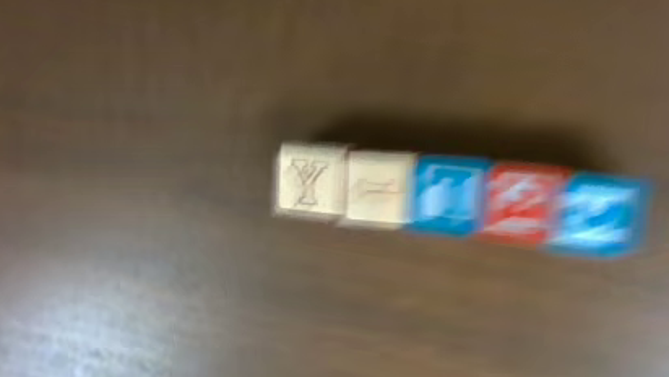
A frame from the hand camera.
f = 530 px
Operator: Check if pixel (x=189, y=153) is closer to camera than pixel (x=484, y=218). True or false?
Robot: False
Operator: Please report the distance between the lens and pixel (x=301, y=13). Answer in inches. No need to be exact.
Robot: ~10 inches
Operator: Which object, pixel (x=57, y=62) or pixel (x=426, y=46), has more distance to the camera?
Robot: Pixel (x=57, y=62)
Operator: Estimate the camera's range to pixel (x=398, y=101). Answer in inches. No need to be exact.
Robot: ~10 inches
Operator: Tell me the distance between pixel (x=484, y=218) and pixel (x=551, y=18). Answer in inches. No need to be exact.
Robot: ~4 inches
